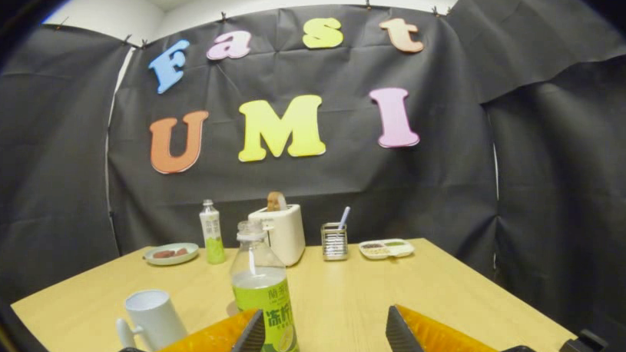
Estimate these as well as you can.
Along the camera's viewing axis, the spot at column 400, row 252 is 610 millimeters out.
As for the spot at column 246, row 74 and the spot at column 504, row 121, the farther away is the spot at column 246, row 74.
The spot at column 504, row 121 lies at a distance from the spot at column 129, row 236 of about 1764 millimeters.
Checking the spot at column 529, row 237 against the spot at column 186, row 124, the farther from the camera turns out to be the spot at column 186, row 124.
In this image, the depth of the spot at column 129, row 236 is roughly 938 millimeters.
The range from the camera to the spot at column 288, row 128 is 960 millimeters.
